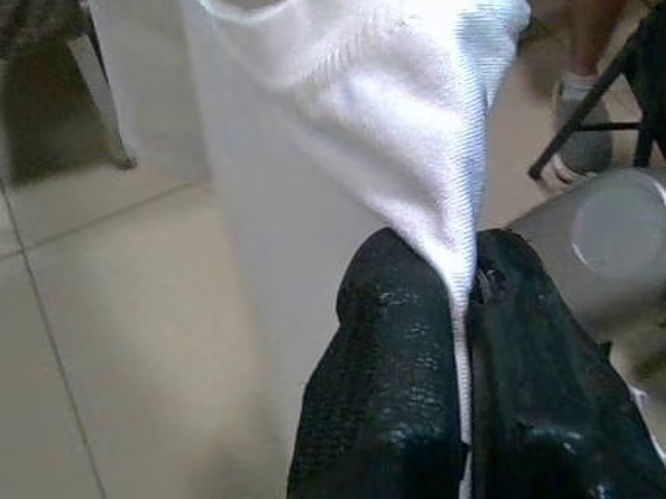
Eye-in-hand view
### Less than 130 mm from the camera: is that where the surface at (523,298) is? Return a boolean.
True

### Can you estimate how far the surface at (612,401) is from the surface at (460,166)? Reply in plain English.
In the real scene, the surface at (460,166) and the surface at (612,401) are separated by 31 mm, point to point.

### 30 mm — is the surface at (612,401) closer than that to the camera? Return a boolean.
False

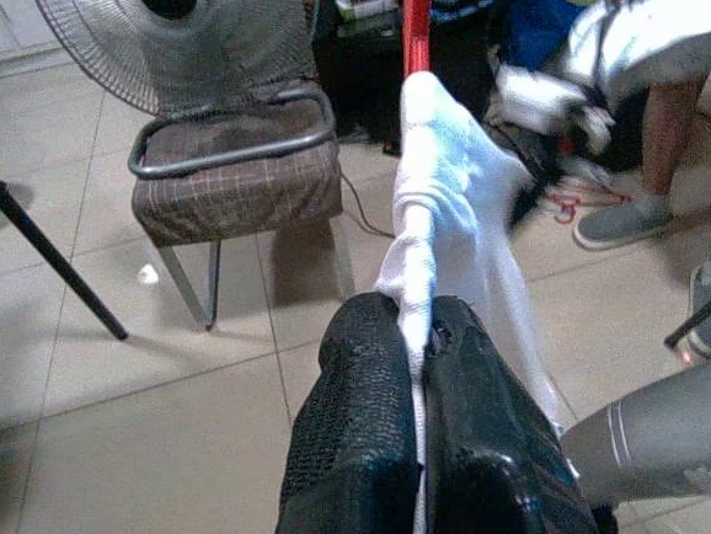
### Less than 500 mm from the camera: is that where the surface at (169,398) is? Return a boolean.
False

### Can you estimate how far the surface at (191,383) is from the surface at (415,116)? Reply in plain English.
In the real scene, the surface at (415,116) and the surface at (191,383) are separated by 1171 mm, point to point.

### 500 mm — is the surface at (206,331) closer than that to the camera? Return a boolean.
False

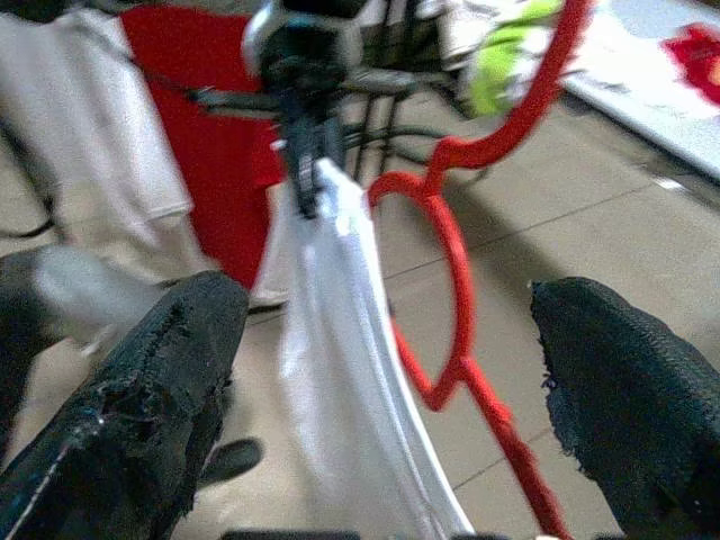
### Less than 64 mm from the camera: is that where the surface at (604,306) is? Return a boolean.
False

### Can you estimate how far the surface at (106,302) is from the surface at (604,306)? Reply in plain English.
In the real scene, the surface at (604,306) and the surface at (106,302) are separated by 453 mm, point to point.

### 300 mm — is the surface at (509,48) closer than that to the camera? Return a boolean.
False

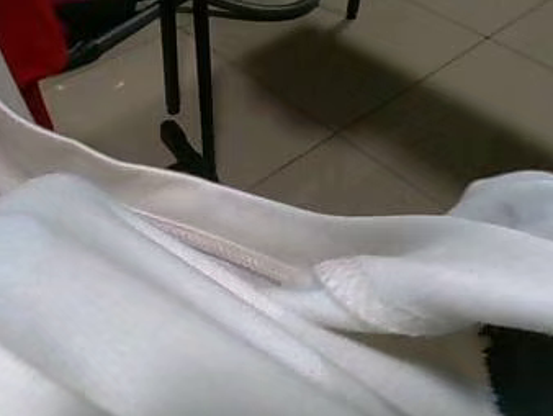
### Less than 210 mm from the camera: is that where the surface at (267,257) is? Return a boolean.
True

### Can you estimate how far the surface at (323,7) is from the surface at (516,300)? Reply in plain English.
In the real scene, the surface at (516,300) and the surface at (323,7) are separated by 1740 mm, point to point.

### 890 mm — is the surface at (409,182) closer than that to the camera? Return a boolean.
False

